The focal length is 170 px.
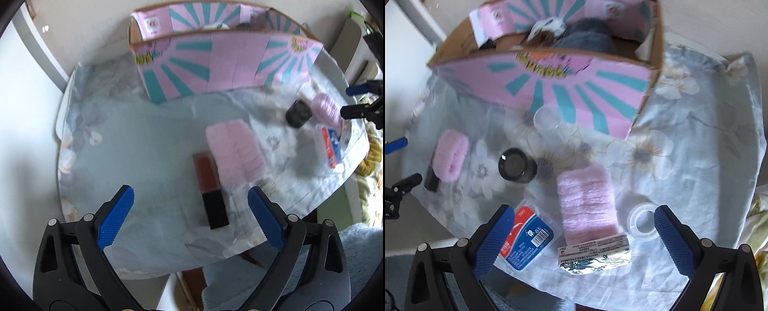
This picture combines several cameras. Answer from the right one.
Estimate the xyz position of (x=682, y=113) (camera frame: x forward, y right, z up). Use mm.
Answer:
(173, 132, 53)

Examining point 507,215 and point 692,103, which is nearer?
point 507,215

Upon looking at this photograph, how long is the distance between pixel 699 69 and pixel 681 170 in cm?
16.4

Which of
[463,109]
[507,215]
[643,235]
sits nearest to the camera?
[507,215]

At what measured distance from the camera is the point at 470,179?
17.4 cm

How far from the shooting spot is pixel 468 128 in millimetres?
199

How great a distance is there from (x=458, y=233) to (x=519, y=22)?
34.9 centimetres

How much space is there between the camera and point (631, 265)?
0.14 meters

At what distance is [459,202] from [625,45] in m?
0.31

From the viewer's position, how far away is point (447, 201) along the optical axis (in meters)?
0.16

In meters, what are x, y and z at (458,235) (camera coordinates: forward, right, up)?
(0.154, -0.152, -0.101)

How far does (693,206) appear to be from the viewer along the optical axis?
0.496ft

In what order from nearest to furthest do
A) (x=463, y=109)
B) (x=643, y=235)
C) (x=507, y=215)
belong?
(x=507, y=215) → (x=643, y=235) → (x=463, y=109)

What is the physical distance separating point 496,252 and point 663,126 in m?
0.19

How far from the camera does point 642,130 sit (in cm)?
17.1

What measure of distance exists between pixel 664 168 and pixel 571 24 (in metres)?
0.25

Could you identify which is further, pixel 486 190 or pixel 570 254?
pixel 486 190

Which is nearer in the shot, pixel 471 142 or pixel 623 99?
pixel 623 99

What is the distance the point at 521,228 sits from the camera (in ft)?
0.44

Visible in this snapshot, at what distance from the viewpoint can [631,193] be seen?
0.534ft

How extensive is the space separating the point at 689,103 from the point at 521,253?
0.845ft

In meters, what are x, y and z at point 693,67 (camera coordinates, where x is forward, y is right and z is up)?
(0.180, 0.175, 0.135)

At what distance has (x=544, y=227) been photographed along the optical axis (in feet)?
0.45
